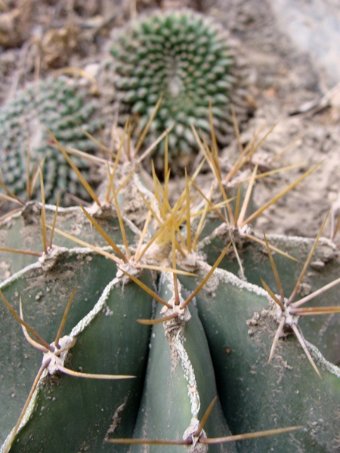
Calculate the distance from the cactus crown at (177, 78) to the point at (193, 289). 20.4 cm
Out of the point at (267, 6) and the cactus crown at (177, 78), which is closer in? The cactus crown at (177, 78)
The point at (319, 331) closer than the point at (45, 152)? Yes
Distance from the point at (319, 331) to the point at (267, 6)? 30.6 cm
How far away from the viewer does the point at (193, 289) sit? 28.7 cm
